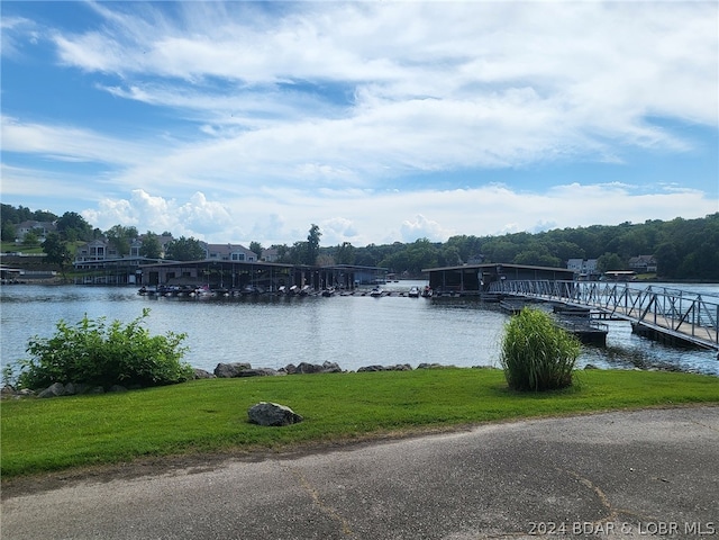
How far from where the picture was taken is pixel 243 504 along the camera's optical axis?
5.62m

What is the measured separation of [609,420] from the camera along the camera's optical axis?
8.84m

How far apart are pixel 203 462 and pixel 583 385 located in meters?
9.05

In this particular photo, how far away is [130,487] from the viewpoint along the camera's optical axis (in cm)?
605

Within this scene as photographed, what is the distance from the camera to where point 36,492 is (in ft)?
19.5

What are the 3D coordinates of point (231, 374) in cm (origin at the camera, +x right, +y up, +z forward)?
(-423, -345, 1802)

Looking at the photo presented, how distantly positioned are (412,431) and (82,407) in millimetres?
6237

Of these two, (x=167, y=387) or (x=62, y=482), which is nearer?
(x=62, y=482)

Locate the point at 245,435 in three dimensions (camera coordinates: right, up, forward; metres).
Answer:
(-1.62, -2.36, 7.73)

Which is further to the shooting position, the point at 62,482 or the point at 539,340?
the point at 539,340

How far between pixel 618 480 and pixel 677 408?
4.47 m

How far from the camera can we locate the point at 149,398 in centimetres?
1127

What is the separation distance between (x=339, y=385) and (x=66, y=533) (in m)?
8.26

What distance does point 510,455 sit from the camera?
705cm

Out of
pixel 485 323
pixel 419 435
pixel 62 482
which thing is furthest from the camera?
pixel 485 323

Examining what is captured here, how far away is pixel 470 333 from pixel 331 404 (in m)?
33.1

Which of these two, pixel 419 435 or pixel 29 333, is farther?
pixel 29 333

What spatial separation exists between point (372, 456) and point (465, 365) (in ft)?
64.1

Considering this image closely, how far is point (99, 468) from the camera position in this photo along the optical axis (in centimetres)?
662

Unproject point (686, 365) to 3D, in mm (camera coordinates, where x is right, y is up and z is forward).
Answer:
(15456, -4480, 25625)

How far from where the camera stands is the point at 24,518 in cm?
534

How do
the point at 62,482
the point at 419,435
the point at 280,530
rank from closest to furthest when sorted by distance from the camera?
1. the point at 280,530
2. the point at 62,482
3. the point at 419,435

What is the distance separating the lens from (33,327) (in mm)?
41688
